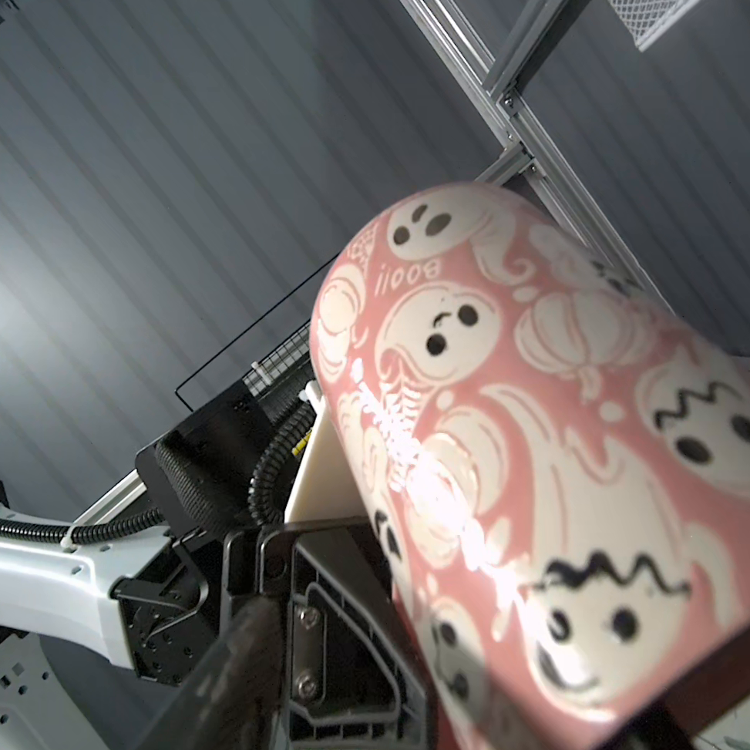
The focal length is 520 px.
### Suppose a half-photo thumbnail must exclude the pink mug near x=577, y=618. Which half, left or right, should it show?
left

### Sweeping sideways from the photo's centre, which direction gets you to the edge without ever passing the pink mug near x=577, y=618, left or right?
left

